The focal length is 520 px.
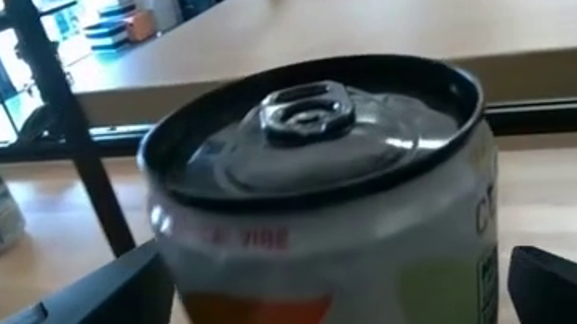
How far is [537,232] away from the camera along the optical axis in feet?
0.93

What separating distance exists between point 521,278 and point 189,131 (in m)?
0.07

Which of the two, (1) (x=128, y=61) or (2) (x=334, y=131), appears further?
(1) (x=128, y=61)

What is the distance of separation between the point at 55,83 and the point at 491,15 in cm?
13.1

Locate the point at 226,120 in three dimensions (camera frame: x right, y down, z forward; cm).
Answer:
(-1.3, -0.9, 11.1)

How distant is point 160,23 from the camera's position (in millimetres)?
5324

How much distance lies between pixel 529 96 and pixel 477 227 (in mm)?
54

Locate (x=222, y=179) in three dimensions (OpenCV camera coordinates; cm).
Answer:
(-1.1, 0.3, 8.9)

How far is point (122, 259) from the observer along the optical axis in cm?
9.4

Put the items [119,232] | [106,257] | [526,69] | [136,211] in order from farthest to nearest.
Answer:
1. [136,211]
2. [106,257]
3. [119,232]
4. [526,69]

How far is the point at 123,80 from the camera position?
164 mm

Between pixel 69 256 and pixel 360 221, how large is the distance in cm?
33.6

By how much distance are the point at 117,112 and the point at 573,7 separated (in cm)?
13.4

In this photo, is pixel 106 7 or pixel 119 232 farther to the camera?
pixel 106 7

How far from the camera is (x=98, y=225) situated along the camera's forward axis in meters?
0.39

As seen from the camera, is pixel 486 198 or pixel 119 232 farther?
pixel 119 232

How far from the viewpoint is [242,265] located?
7.8 cm

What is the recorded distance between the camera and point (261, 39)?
0.579ft

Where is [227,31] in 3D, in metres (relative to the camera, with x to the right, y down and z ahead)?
(-0.023, -0.050, 0.200)

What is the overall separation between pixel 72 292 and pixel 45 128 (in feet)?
1.75

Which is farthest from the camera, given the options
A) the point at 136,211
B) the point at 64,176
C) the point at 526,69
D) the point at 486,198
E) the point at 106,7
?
the point at 106,7

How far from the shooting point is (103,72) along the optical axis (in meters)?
0.18

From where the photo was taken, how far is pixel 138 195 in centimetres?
42.4
